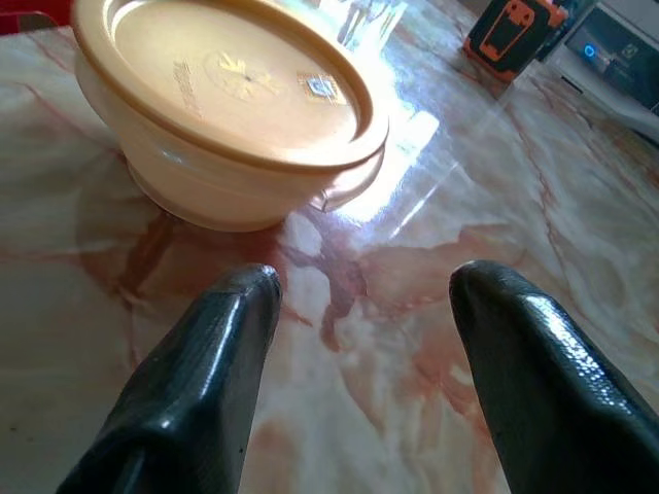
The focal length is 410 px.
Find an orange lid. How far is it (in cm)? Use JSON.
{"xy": [234, 76], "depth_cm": 15.9}
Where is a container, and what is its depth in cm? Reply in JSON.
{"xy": [245, 118], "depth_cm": 14.6}
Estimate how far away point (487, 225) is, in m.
0.275
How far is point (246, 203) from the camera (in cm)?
14.6
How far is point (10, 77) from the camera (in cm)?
17.6
